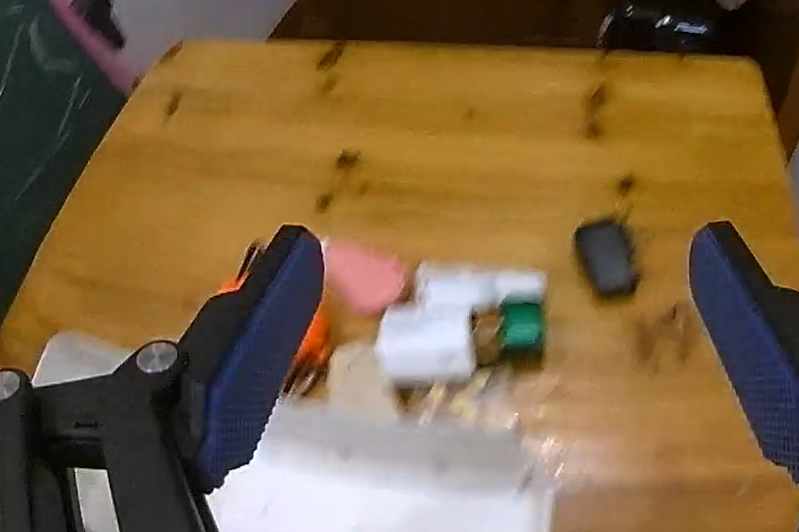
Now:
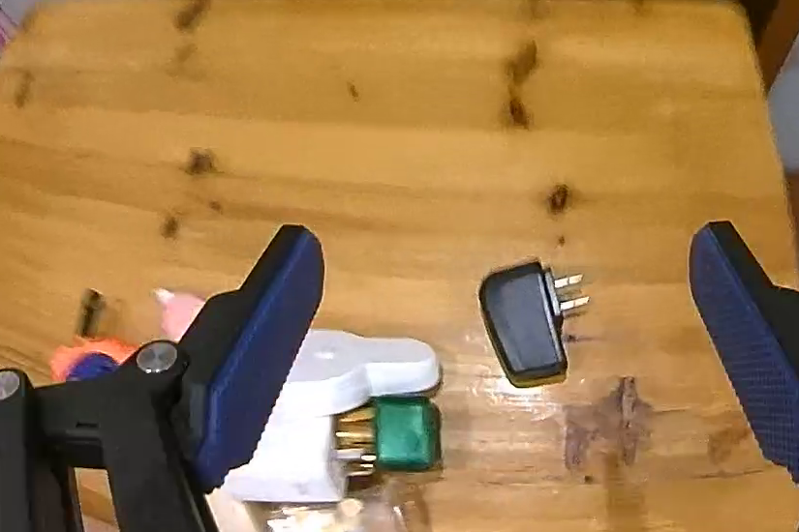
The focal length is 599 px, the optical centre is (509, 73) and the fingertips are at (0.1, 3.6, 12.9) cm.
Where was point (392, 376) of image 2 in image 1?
[514, 288]
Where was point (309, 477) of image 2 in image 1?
[452, 351]
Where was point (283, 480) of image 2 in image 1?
[430, 356]
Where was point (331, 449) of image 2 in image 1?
[468, 334]
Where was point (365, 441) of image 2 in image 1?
[494, 330]
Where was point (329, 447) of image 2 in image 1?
[467, 333]
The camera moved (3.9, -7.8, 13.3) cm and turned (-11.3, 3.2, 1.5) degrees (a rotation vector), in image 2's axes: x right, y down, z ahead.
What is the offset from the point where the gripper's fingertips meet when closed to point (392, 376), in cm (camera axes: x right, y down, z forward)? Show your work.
Same point in image 1: (514, 288)
Lens distortion: too large to triangulate
Depth by eye ≈ 24.8 cm
Right of the camera ≈ -5.4 cm
Down from the camera ≈ 14.0 cm
Offset = (right, down, depth) - fingertips = (-5.4, 14.0, 24.8) - (0.1, 3.6, 12.9) = (-5.5, 10.4, 11.9) cm
If I closed now, would that point be between the fingertips? no
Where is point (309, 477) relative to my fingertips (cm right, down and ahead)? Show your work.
Same point in image 1: (452, 351)
Lens distortion: too large to triangulate
Depth by eye ≈ 20.4 cm
Right of the camera ≈ -8.6 cm
Down from the camera ≈ 17.4 cm
Offset = (right, down, depth) - fingertips = (-8.6, 17.4, 20.4) - (0.1, 3.6, 12.9) = (-8.7, 13.8, 7.5) cm
If I closed now, would that point be between the fingertips? no
